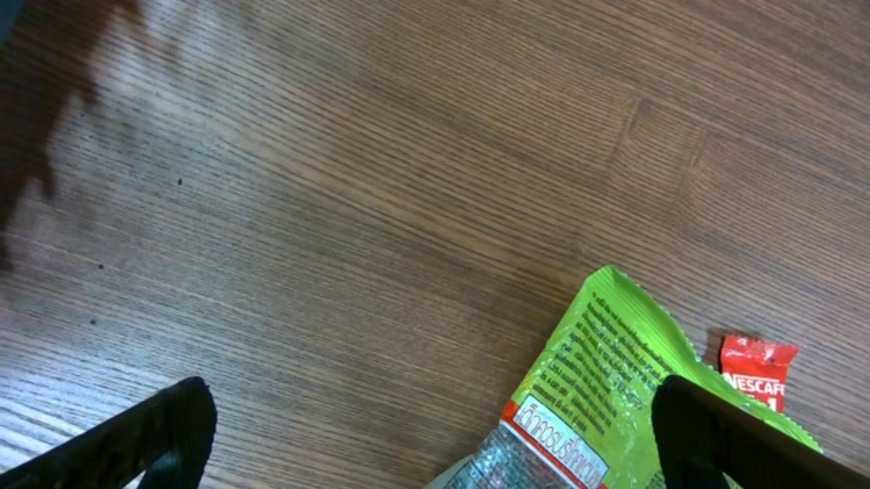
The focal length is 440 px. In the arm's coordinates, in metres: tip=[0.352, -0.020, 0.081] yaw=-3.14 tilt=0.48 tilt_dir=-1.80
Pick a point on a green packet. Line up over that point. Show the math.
Green packet: pixel (617, 347)
Spot straight below the gripper: (407, 327)
Gap right in the image ≈ 0.083 m
Gap up in the image ≈ -0.005 m
Image right, in the arm's axes = (cos(yaw), sin(yaw)) = (cos(-3.14), sin(-3.14)) = (-1.000, -0.002)
Image up, in the arm's axes = (-sin(yaw), cos(yaw)) = (0.002, -1.000)
Move = gap right × image right + gap up × image up = 0.083 × (-1.000, -0.002) + (-0.005) × (0.002, -1.000) = (-0.083, 0.005) m
New position = tip + move = (0.352, -0.020) + (-0.083, 0.005) = (0.269, -0.015) m
Length of the move = √((-0.083)² + 0.005²) = 0.083 m
Lined up before moving (within 0.02 m)? 0.083 ≥ 0.02, so no
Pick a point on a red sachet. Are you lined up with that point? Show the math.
Red sachet: pixel (756, 359)
Spot straight below the gripper: (407, 327)
Gap right in the image ≈ 0.162 m
Gap up in the image ≈ -0.016 m
Image right, in the arm's axes = (cos(yaw), sin(yaw)) = (cos(-3.14), sin(-3.14)) = (-1.000, -0.002)
Image up, in the arm's axes = (-sin(yaw), cos(yaw)) = (0.002, -1.000)
Move = gap right × image right + gap up × image up = 0.162 × (-1.000, -0.002) + (-0.016) × (0.002, -1.000) = (-0.162, 0.016) m
New position = tip + move = (0.352, -0.020) + (-0.162, 0.016) = (0.190, -0.004) m
Length of the move = √((-0.162)² + 0.016²) = 0.163 m
Lined up (within 0.02 m)? 0.163 ≥ 0.02, so no
